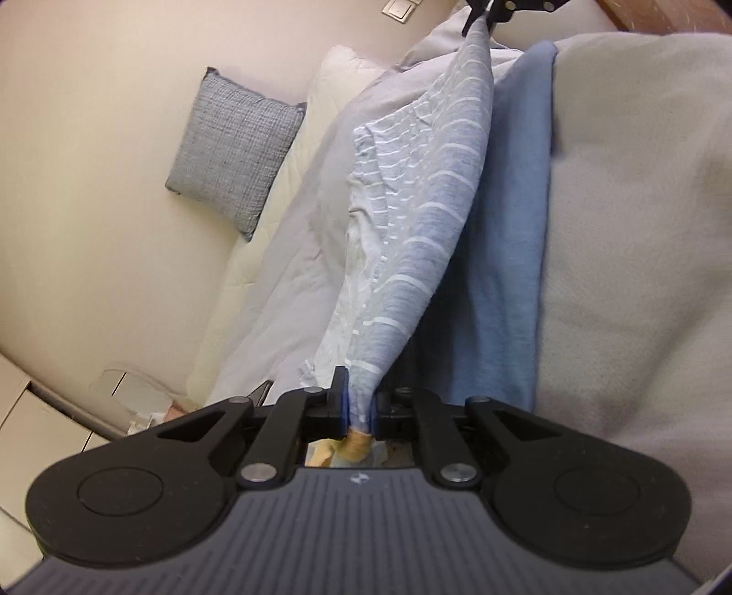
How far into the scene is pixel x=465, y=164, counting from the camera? 13 cm
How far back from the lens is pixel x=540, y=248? 13 cm
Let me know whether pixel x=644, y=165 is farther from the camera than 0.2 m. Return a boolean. false
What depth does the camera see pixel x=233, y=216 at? 92 cm
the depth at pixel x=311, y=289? 49 cm
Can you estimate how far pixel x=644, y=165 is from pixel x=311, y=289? 45 cm
